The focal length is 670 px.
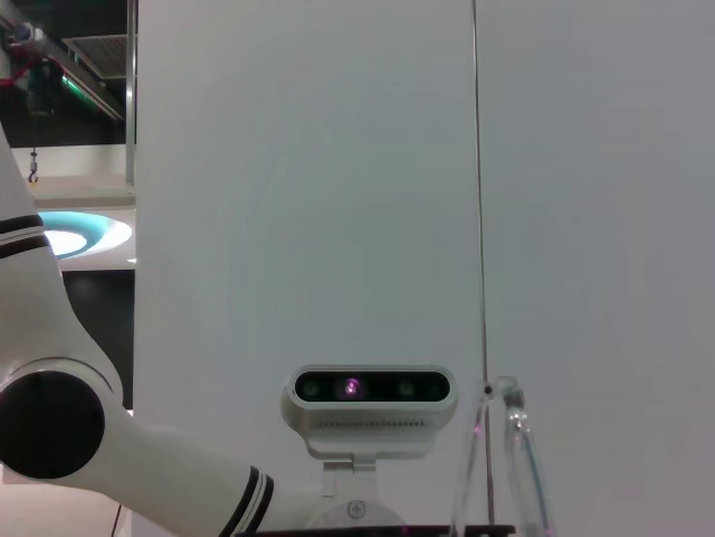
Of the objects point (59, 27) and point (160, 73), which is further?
point (59, 27)

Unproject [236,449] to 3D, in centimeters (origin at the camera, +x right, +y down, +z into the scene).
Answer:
(-14.9, 20.7, 78.8)

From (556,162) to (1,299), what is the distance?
590 millimetres

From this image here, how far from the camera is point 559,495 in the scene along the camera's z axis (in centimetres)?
73.5

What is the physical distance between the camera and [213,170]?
0.83m

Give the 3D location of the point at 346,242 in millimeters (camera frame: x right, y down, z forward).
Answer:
(-22, -33, 799)

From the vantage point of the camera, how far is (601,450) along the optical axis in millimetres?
737

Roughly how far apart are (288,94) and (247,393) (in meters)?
0.36

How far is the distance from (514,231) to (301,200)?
25.4 centimetres

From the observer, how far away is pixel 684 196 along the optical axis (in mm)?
756

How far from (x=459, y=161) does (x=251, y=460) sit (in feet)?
1.38

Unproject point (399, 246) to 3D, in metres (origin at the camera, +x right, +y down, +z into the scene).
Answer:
(0.040, -0.028, 0.791)

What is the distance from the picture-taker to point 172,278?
0.82 metres

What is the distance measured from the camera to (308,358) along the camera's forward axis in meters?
0.79

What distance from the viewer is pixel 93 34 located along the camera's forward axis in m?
3.39

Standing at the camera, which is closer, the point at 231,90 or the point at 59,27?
the point at 231,90

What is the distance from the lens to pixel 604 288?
757 mm

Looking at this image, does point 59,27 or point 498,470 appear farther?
point 59,27

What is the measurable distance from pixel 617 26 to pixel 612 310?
327mm

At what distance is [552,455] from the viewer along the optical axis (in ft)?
2.43

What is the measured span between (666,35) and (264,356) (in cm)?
59.0
